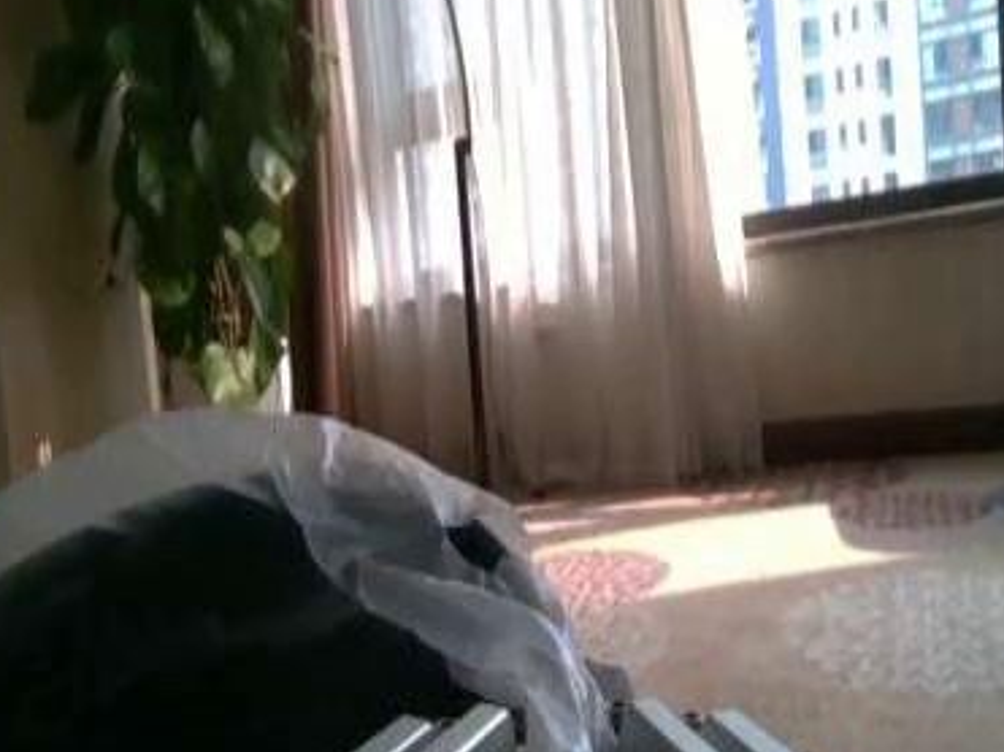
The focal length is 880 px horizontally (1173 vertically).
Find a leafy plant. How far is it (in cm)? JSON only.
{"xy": [179, 44], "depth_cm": 208.1}
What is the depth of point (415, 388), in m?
2.770
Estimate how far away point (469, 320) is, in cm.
250.9
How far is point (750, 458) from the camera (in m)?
2.355
